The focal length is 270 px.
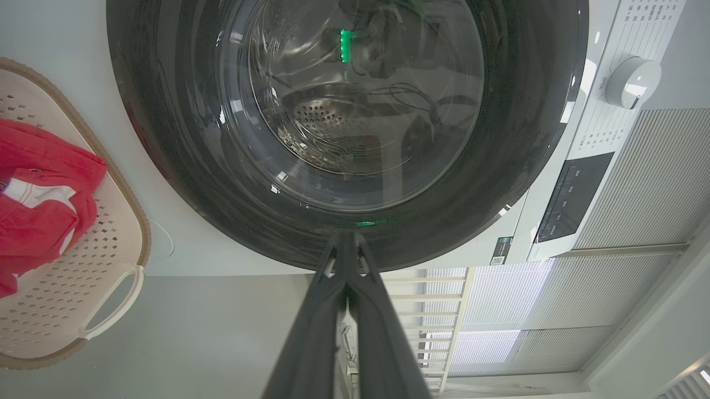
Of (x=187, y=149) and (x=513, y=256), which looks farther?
(x=513, y=256)

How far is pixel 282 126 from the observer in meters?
0.372

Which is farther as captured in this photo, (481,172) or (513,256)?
(513,256)

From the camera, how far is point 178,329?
639mm

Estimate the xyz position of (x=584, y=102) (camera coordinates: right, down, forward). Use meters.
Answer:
(0.283, -0.107, 0.324)

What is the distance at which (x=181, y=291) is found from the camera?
662mm

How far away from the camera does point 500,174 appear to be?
1.049ft

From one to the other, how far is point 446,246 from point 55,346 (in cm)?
47.3

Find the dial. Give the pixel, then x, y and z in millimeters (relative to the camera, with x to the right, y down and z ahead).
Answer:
(633, 82), at (322, -124, 298)

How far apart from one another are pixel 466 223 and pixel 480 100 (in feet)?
0.500

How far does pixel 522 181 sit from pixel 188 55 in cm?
38.6

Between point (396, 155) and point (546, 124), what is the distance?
0.169 metres

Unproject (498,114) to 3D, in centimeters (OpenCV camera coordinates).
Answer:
(15.9, -8.2, 29.7)

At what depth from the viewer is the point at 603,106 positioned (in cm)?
33.0

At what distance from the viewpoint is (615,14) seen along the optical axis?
0.900 ft

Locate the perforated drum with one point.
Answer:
(333, 122)

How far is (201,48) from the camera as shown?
27.8 centimetres

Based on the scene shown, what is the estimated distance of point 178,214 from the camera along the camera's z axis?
0.426m

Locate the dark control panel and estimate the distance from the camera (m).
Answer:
(572,194), 0.404 m
